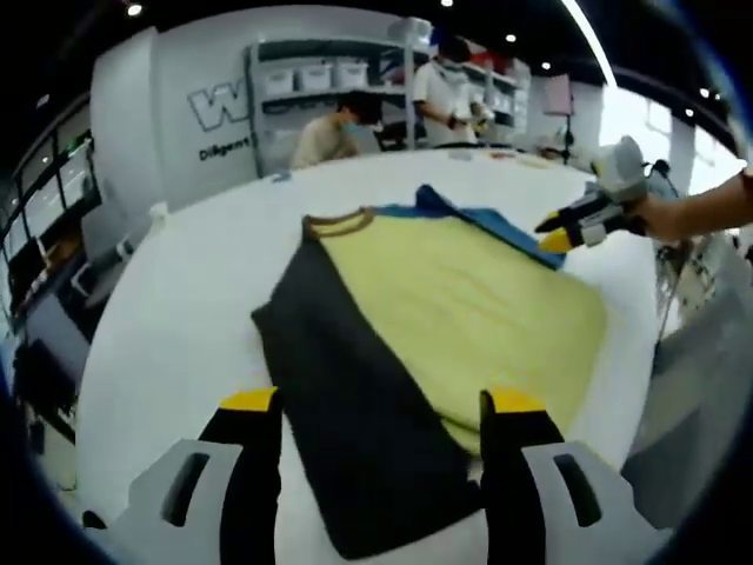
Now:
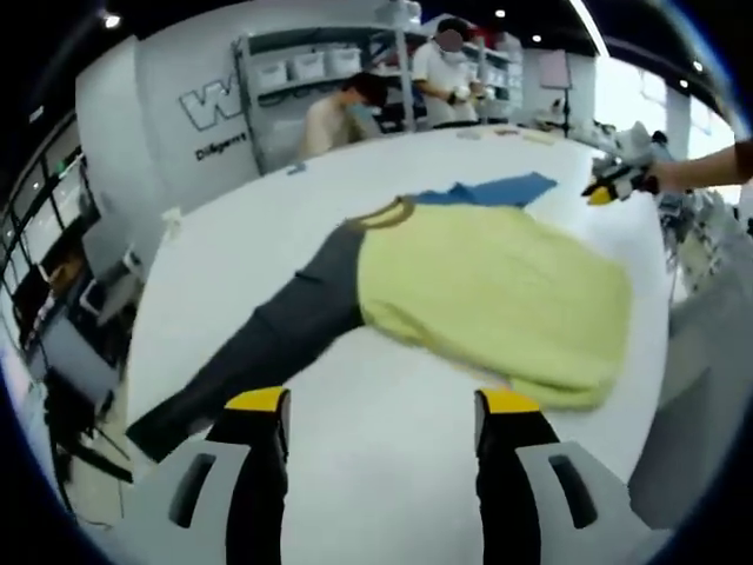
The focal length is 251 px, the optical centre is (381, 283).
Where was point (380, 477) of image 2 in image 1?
out of view
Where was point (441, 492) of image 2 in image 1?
out of view
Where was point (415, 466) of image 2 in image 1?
out of view
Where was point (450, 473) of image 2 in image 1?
out of view
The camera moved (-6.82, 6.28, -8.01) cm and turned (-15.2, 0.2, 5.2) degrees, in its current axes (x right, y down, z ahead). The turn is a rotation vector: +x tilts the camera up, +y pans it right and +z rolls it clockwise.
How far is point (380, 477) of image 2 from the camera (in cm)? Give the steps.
In image 1: out of view, so can't triangulate
Estimated depth ≈ 16.0 cm
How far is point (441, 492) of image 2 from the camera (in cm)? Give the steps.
In image 1: out of view, so can't triangulate
Estimated depth ≈ 14.2 cm
